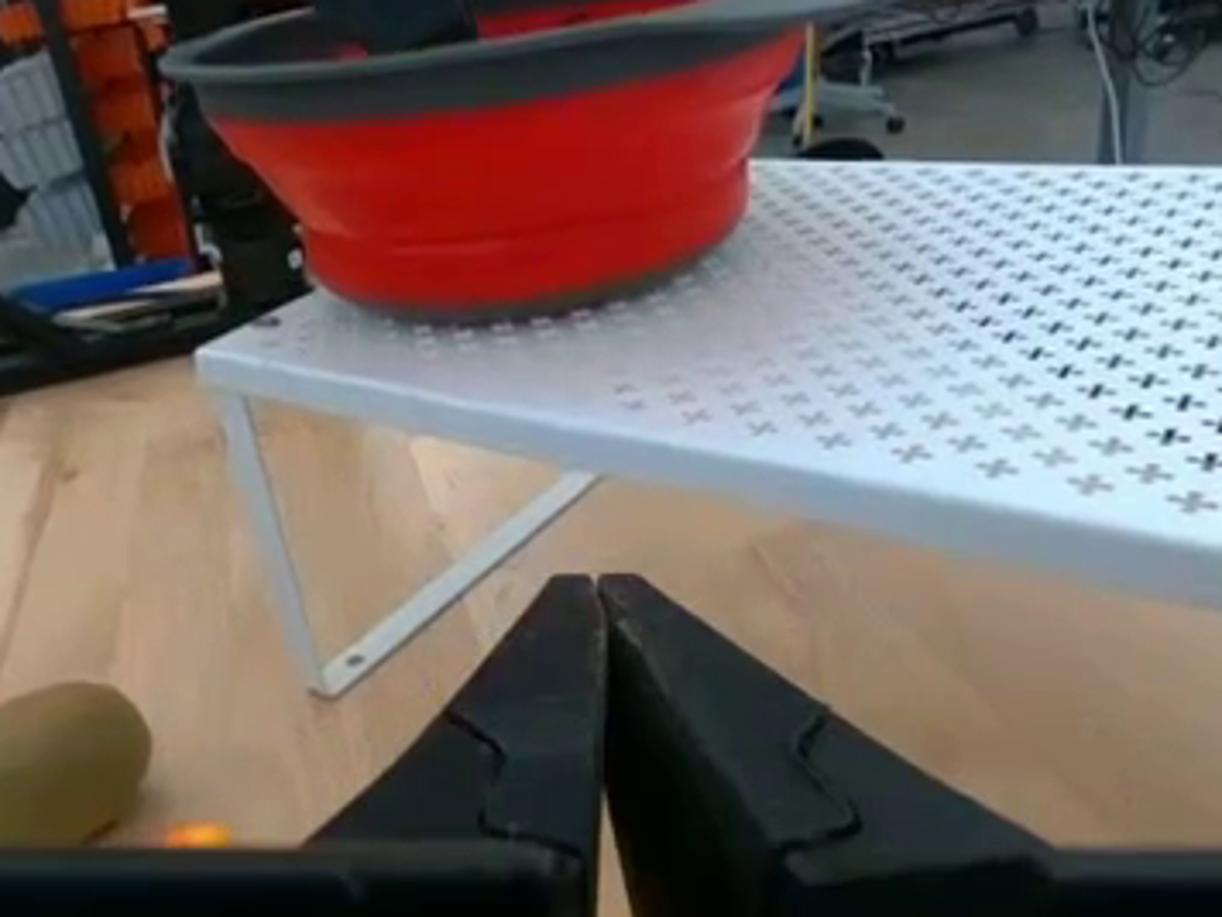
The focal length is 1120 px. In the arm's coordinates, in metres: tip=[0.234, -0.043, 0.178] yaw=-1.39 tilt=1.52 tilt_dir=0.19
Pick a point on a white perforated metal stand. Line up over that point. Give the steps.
White perforated metal stand: pixel (1189, 386)
Where the gripper would land: below the picture
Offset right in the picture: about 0.125 m
Offset up in the picture: about 0.112 m
Picture right, in the arm's axes = (cos(yaw), sin(yaw)) = (cos(-1.39), sin(-1.39)) = (0.180, -0.984)
Picture up, in the arm's axes = (-sin(yaw), cos(yaw)) = (0.984, 0.180)
Move = offset right * picture right + offset up * picture up = 0.125 * (0.180, -0.984) + 0.112 * (0.984, 0.180) = (0.133, -0.103) m
Goal = tip + move = (0.234, -0.043) + (0.133, -0.103) = (0.367, -0.146) m
Distance to move = sqrt(0.133^2 + (-0.103)^2) = 0.168 m
Lined up to begin with (within 0.02 m)? 0.168 >= 0.02, so no
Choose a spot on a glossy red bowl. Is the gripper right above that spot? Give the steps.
Glossy red bowl: pixel (502, 170)
Where the gripper would land: below the picture
Offset right in the picture: about -0.003 m
Offset up in the picture: about 0.172 m
Picture right, in the arm's axes = (cos(yaw), sin(yaw)) = (cos(-1.39), sin(-1.39)) = (0.180, -0.984)
Picture up, in the arm's axes = (-sin(yaw), cos(yaw)) = (0.984, 0.180)
Move = offset right * picture right + offset up * picture up = -0.003 * (0.180, -0.984) + 0.172 * (0.984, 0.180) = (0.169, 0.034) m
Goal = tip + move = (0.234, -0.043) + (0.169, 0.034) = (0.403, -0.009) m
Distance to move = sqrt(0.169^2 + 0.034^2) = 0.172 m
Lined up (within 0.02 m)? 0.172 >= 0.02, so no
